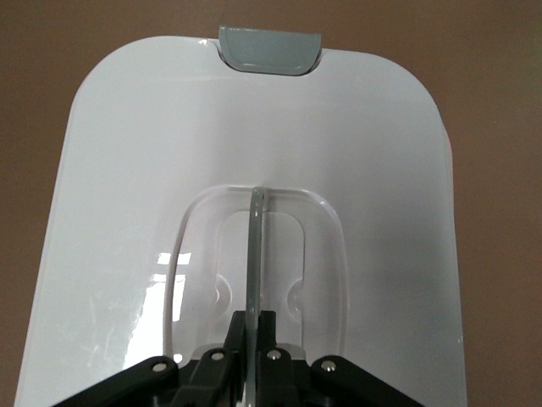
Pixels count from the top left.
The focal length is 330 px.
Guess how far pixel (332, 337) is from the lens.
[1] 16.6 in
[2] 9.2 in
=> 2
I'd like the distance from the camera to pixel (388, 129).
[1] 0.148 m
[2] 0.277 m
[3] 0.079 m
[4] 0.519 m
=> 2
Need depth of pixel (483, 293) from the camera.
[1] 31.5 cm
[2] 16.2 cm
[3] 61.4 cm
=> 1
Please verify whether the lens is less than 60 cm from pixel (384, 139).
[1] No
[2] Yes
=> 2
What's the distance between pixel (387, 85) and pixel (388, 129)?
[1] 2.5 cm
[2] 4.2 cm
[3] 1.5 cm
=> 2
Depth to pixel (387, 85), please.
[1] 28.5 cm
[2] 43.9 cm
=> 1
